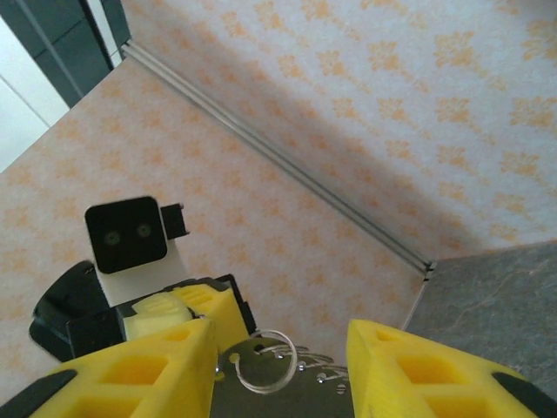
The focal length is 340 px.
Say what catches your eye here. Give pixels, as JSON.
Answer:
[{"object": "keyring", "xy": [277, 373]}]

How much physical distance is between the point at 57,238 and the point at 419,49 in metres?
0.78

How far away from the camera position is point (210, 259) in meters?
0.79

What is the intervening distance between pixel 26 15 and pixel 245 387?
2.93m

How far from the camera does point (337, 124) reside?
65.7 cm

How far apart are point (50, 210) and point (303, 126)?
58.0cm

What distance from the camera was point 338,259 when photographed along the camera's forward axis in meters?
0.86

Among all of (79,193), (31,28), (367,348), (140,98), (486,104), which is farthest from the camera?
(31,28)

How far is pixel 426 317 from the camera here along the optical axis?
718mm

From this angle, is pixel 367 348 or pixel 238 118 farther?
pixel 238 118

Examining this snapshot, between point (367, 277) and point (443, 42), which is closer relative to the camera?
point (443, 42)

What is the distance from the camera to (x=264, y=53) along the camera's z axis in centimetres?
61.1

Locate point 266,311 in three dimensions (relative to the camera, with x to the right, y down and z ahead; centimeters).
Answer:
(-3.6, 24.5, 79.1)

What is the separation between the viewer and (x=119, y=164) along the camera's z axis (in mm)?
795

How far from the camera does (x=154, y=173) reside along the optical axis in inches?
31.81

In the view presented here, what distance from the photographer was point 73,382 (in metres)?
0.06

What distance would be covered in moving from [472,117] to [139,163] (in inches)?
27.19

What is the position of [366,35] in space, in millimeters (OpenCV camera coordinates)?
(115, -232, 460)
